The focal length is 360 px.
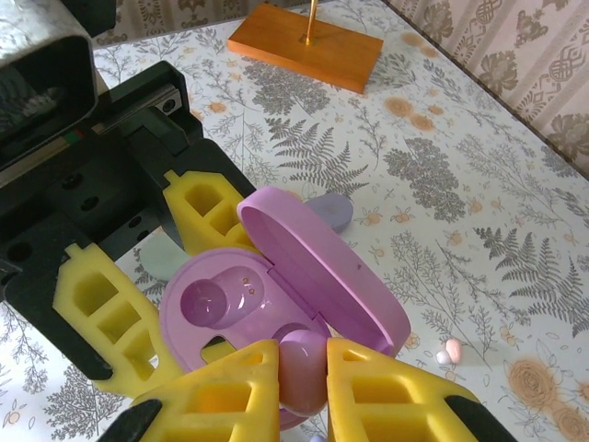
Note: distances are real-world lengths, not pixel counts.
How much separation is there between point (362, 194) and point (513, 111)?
1.024ft

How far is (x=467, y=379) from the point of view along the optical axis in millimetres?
323

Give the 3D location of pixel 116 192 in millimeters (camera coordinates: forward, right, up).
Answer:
(134, -68, 10)

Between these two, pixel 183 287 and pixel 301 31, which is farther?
pixel 301 31

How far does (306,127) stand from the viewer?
469 mm

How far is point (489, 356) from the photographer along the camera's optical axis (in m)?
0.34

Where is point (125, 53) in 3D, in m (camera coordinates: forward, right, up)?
(0.511, -0.246, 0.239)

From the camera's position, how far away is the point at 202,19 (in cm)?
63.7

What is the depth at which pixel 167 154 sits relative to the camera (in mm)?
121

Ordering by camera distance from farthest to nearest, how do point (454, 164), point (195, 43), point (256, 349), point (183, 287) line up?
point (195, 43)
point (454, 164)
point (183, 287)
point (256, 349)

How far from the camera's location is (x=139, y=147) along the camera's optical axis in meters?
0.12

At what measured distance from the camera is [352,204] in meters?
0.38

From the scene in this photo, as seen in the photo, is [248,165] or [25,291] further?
[248,165]

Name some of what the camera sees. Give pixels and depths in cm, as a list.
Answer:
- lilac earbud (304,354): 8.7 cm
- lavender case (333,210): 37.4 cm
- pinkish bud (451,350): 32.5 cm

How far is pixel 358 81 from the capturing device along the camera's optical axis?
50.7cm

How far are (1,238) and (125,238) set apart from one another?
51mm

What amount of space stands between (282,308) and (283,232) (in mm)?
24

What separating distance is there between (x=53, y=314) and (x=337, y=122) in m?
0.43
